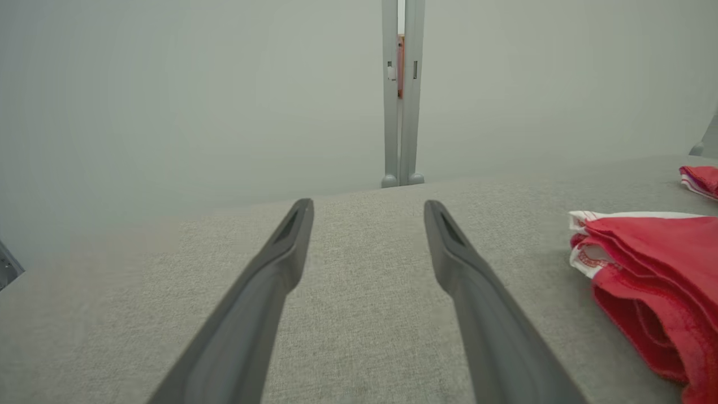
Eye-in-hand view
The distance between the lens and the spot at pixel <634, 135> is 74 cm.
The direct distance between the spot at pixel <104, 145> and the spot at pixel <68, 120> works out to 8 cm.
The spot at pixel <78, 211> and the spot at pixel <329, 56> are 69 cm apart.
The image puts the spot at pixel <68, 120> at a depth of 53 cm.
Ranking the spot at pixel <329, 56> and the spot at pixel <618, 387> by depth, the farther comes out as the spot at pixel <329, 56>.
